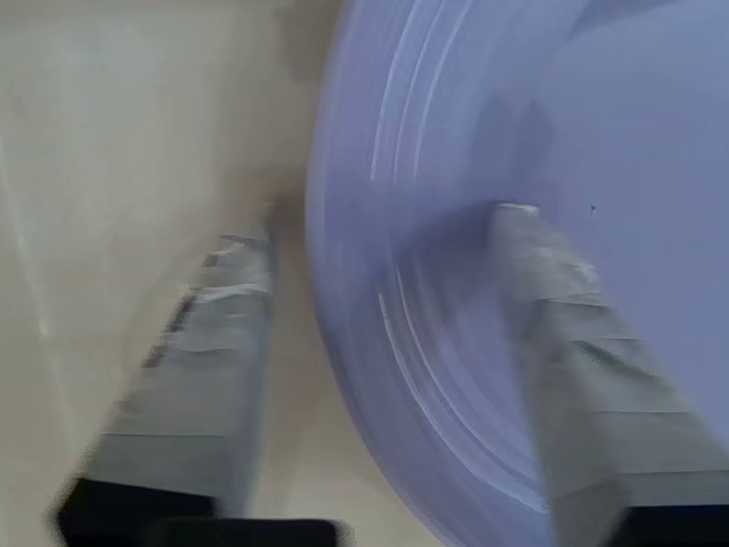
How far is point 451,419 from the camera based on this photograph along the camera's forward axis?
16.3 centimetres

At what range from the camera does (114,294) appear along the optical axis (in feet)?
0.479

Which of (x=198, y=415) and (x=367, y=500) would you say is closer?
(x=198, y=415)

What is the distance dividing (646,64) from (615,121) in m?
0.014

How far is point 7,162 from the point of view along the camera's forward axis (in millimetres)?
134

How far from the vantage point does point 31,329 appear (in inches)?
5.86

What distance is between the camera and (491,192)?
0.146m

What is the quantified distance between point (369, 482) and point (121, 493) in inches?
3.97

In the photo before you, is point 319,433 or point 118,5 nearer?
point 118,5

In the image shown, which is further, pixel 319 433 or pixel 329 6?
pixel 319 433

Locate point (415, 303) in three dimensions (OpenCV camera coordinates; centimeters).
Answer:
(1.3, 0.7, 15.3)

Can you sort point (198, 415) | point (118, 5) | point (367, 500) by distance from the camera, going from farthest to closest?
1. point (367, 500)
2. point (118, 5)
3. point (198, 415)

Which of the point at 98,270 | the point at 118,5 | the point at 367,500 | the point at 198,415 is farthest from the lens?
the point at 367,500

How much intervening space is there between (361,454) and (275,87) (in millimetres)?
98

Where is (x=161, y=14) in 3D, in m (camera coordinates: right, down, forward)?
(-0.043, -0.055, 0.124)

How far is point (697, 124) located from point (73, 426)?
179 millimetres

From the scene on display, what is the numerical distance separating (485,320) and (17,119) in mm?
123

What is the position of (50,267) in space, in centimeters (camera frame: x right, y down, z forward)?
(-7.8, -0.2, 14.3)

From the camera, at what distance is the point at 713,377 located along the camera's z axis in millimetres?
172

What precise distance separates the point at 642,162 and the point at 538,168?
0.028m

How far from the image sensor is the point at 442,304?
0.155m

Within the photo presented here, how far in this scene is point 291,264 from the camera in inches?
5.69

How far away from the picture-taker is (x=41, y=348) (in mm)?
151
